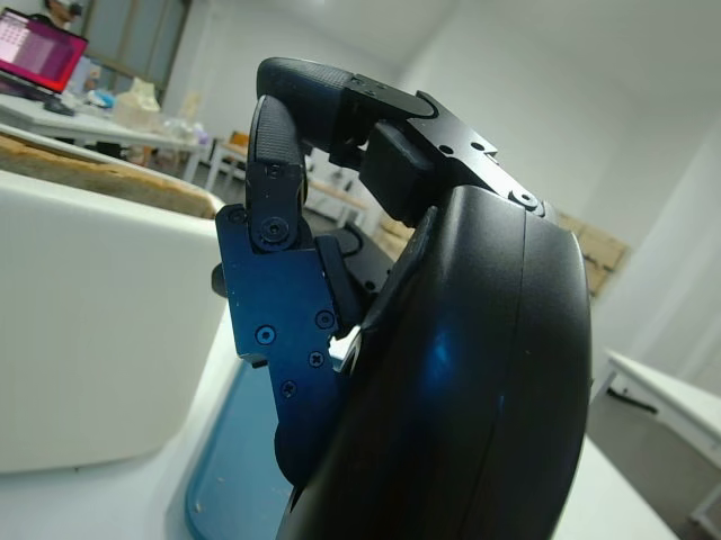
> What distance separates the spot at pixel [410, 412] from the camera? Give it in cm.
about 5.3 centimetres
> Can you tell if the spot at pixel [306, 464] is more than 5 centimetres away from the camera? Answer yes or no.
yes
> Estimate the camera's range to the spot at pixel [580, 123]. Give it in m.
about 3.034 metres
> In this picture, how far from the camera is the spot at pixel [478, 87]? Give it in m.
about 2.998 metres
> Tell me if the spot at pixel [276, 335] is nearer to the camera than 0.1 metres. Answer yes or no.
yes
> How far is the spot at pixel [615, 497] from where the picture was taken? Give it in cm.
about 39.6 centimetres
